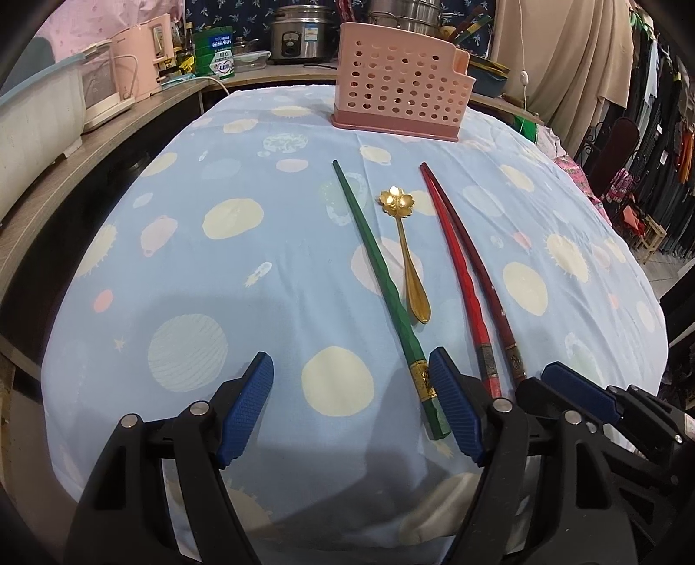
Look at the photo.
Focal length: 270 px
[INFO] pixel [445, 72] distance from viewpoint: 24.5 centimetres.
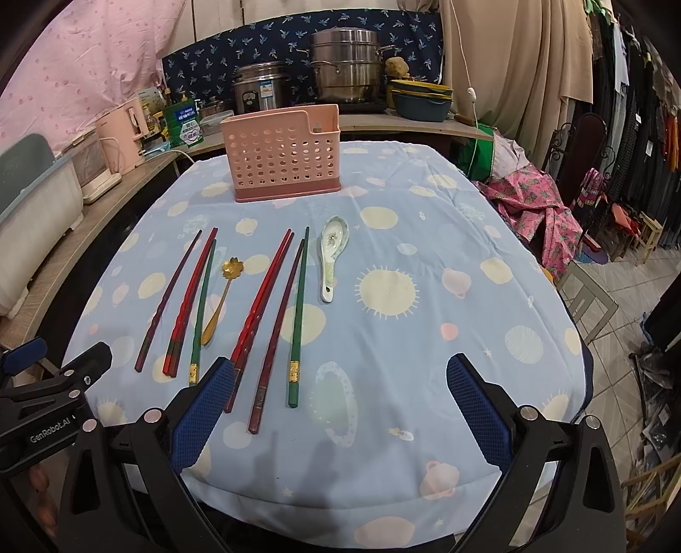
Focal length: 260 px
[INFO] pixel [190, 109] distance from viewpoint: 64.9 centimetres.
